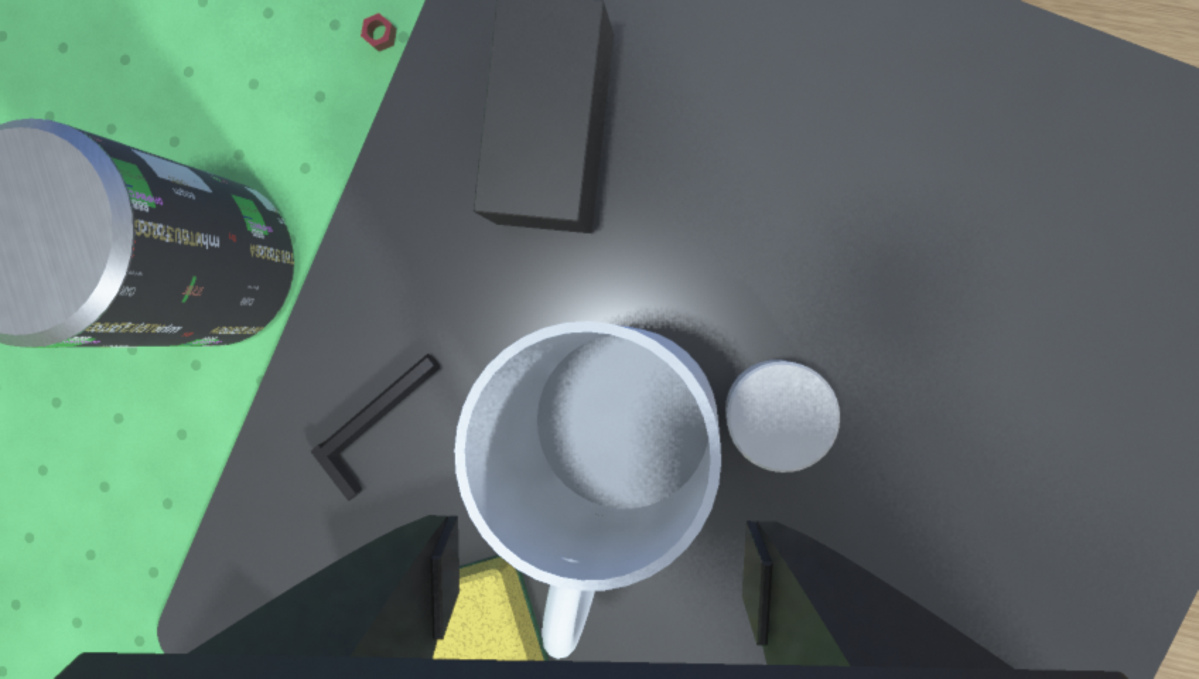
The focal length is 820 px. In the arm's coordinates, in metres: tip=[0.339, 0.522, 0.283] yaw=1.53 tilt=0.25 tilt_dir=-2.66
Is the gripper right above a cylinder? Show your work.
Cylinder: at (782, 415)
Where the gripper would land: (664, 430)
Offset right in the image ~ 0.046 m
Offset up in the image ~ 0.010 m
Image right, in the arm's axes = (cos(yaw), sin(yaw)) = (cos(1.53), sin(1.53)) = (0.041, 0.999)
Image up, in the arm's axes = (-sin(yaw), cos(yaw)) = (-0.999, 0.041)
Move = offset right * image right + offset up * image up = 0.046 * (0.041, 0.999) + 0.010 * (-0.999, 0.041) = (-0.008, 0.046) m
Goal = tip + move = (0.339, 0.522) + (-0.008, 0.046) = (0.331, 0.568) m
Distance to move = sqrt((-0.008)**2 + 0.046**2) = 0.047 m
Lined up (within 0.02 m)? 0.047 >= 0.02, so no
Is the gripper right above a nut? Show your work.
Nut: at (371, 28)
Where the gripper would land: (664, 430)
Offset right in the image ~ -0.130 m
Offset up in the image ~ 0.171 m
Image right, in the arm's axes = (cos(yaw), sin(yaw)) = (cos(1.53), sin(1.53)) = (0.041, 0.999)
Image up, in the arm's axes = (-sin(yaw), cos(yaw)) = (-0.999, 0.041)
Move = offset right * image right + offset up * image up = -0.130 * (0.041, 0.999) + 0.171 * (-0.999, 0.041) = (-0.176, -0.123) m
Goal = tip + move = (0.339, 0.522) + (-0.176, -0.123) = (0.163, 0.399) m
Distance to move = sqrt((-0.176)**2 + (-0.123)**2) = 0.215 m
Lined up (within 0.02 m)? 0.215 >= 0.02, so no
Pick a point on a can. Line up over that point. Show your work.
Can: at (130, 246)
Where the gripper would land: (664, 430)
Offset right in the image ~ -0.164 m
Offset up in the image ~ 0.063 m
Image right, in the arm's axes = (cos(yaw), sin(yaw)) = (cos(1.53), sin(1.53)) = (0.041, 0.999)
Image up, in the arm's axes = (-sin(yaw), cos(yaw)) = (-0.999, 0.041)
Move = offset right * image right + offset up * image up = -0.164 * (0.041, 0.999) + 0.063 * (-0.999, 0.041) = (-0.070, -0.161) m
Goal = tip + move = (0.339, 0.522) + (-0.070, -0.161) = (0.269, 0.361) m
Distance to move = sqrt((-0.070)**2 + (-0.161)**2) = 0.176 m
Lined up already (within 0.02 m)? 0.176 >= 0.02, so no
